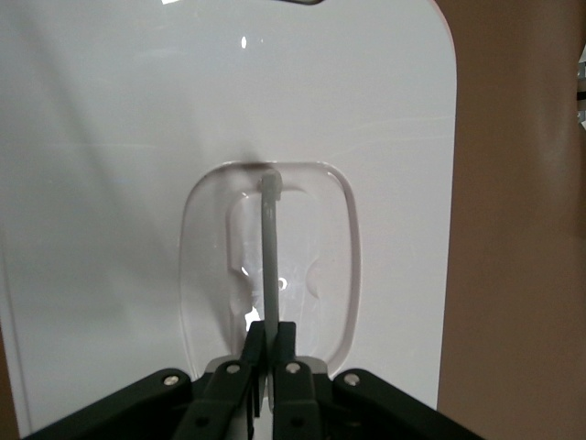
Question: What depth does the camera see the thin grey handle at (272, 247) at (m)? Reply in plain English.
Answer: From where the picture was taken, the thin grey handle at (272, 247) is about 0.15 meters away.

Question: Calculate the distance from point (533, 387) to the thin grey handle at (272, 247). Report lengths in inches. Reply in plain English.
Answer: The Euclidean distance from point (533, 387) to the thin grey handle at (272, 247) measures 25 inches.

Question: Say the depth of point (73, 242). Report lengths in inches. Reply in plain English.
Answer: Looking through the camera, point (73, 242) is about 6 inches away.

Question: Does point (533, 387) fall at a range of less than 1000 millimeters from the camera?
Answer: yes

